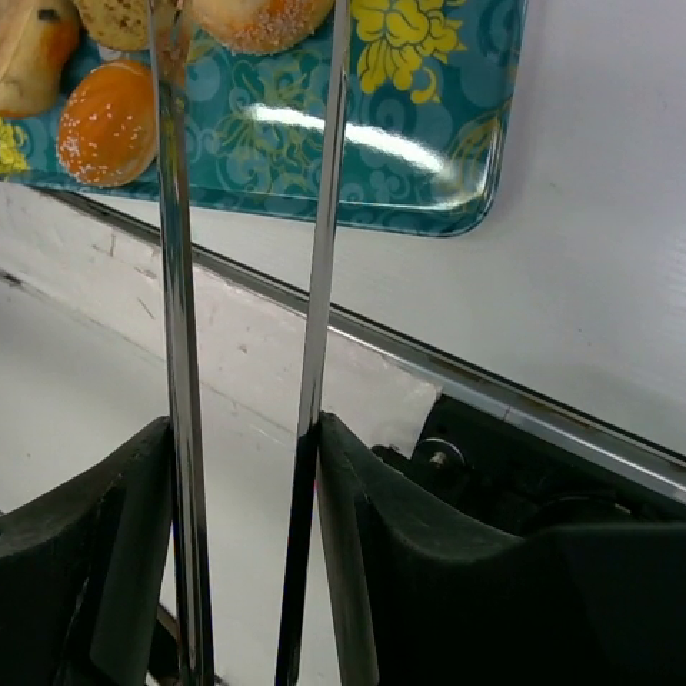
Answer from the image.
**Question:** Should the bread at (9, 46) be slid right or left to be centred horizontally, assuming the camera doesn't move?
**Answer:** right

**Question:** Given that the bread at (9, 46) won't move, must the teal tray at (433, 65) go left or right to reach it?
**Answer:** left

**Question:** From the camera's view, does the bread at (9, 46) sit to the right or to the left of the speckled oval bun at (253, 27)?
**Answer:** left

